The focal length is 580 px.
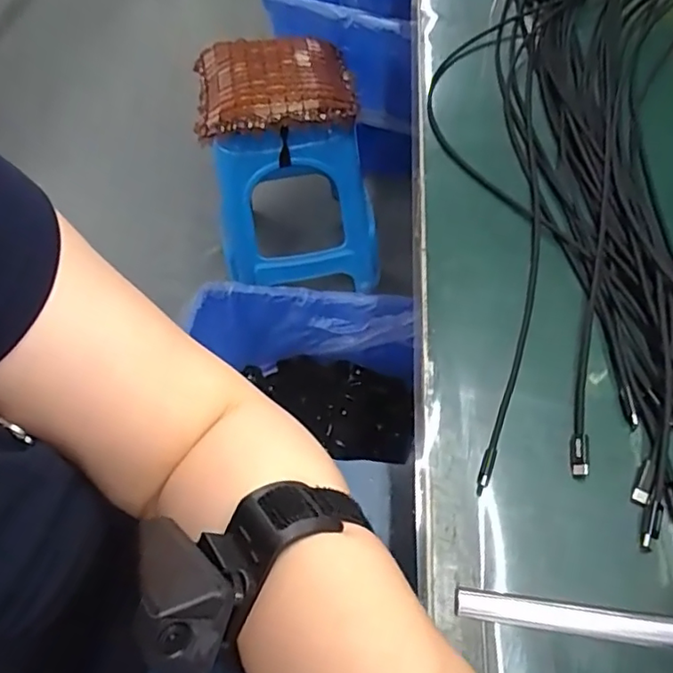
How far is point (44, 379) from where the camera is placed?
23.6 centimetres

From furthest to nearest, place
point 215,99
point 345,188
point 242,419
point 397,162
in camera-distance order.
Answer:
point 397,162 → point 345,188 → point 215,99 → point 242,419

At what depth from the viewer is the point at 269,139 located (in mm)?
1021

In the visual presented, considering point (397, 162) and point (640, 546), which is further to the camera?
point (397, 162)

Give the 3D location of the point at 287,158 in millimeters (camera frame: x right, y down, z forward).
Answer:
(-89, -326, 1061)

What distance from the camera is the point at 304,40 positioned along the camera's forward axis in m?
1.09

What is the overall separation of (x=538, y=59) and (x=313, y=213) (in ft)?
3.13

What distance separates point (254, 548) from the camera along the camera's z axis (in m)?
0.23

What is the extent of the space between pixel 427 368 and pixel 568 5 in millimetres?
488

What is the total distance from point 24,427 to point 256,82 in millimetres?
920

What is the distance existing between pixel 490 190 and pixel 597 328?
155 mm

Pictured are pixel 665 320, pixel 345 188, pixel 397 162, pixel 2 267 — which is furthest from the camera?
pixel 397 162

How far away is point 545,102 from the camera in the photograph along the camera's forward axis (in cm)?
56.4

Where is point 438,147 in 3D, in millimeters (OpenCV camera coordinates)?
(92, -171, 523)

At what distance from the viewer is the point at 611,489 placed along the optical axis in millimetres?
339

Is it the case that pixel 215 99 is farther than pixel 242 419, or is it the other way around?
pixel 215 99

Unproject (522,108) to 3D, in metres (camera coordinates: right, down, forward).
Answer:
(0.180, -0.221, 0.559)

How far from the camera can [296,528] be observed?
225mm

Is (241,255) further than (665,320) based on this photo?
Yes

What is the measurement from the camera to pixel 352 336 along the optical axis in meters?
1.11

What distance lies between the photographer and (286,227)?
5.037 feet

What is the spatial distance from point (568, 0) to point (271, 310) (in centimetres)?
68.4

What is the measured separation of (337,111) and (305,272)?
1.219 feet
